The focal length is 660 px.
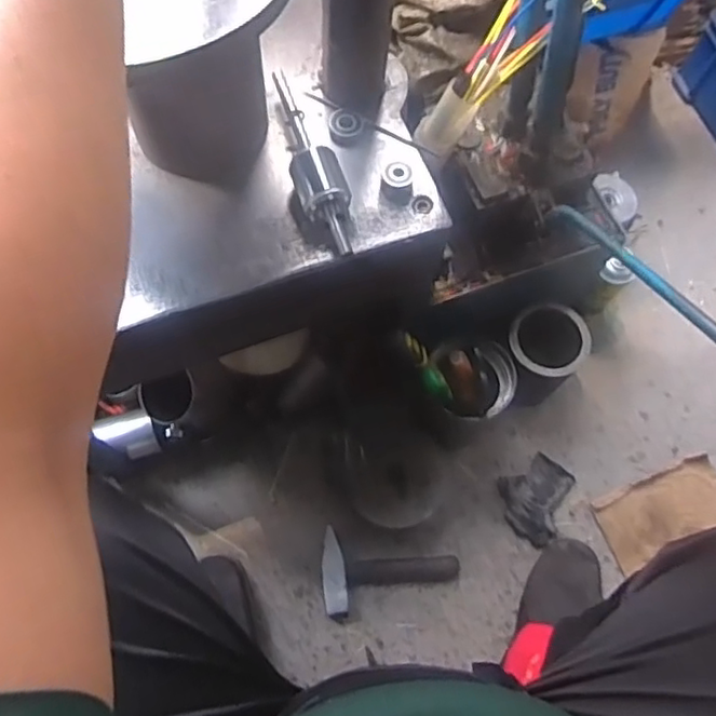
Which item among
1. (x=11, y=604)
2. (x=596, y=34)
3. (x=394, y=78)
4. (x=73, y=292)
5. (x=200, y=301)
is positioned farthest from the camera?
(x=596, y=34)

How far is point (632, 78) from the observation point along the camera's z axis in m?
1.119

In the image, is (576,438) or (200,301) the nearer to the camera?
(200,301)

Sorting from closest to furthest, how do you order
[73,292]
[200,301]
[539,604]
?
[73,292] → [200,301] → [539,604]

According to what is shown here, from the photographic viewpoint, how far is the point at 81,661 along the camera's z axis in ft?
0.698

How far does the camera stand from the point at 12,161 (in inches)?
8.63

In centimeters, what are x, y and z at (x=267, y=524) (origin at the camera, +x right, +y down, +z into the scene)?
(-13.2, 24.2, 96.3)

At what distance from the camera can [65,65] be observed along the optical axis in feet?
0.825

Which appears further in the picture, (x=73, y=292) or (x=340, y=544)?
(x=340, y=544)

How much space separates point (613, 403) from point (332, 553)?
0.495 m

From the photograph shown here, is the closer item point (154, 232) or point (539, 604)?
point (154, 232)

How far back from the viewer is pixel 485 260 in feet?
2.727

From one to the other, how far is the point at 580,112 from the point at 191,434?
81.5 cm

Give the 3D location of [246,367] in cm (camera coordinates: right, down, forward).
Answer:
(-15.3, 1.3, 90.6)

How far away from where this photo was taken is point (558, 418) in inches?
40.48

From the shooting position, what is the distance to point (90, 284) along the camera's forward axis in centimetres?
24.9

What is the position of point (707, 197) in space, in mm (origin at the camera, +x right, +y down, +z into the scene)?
(626, -288, 1192)

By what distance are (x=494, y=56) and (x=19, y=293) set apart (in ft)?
1.951

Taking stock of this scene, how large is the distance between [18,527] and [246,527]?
0.779 meters

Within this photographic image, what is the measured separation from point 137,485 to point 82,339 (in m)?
0.785

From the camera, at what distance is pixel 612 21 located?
3.297 ft

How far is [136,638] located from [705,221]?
1131 millimetres

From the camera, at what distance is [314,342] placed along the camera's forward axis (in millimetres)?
934
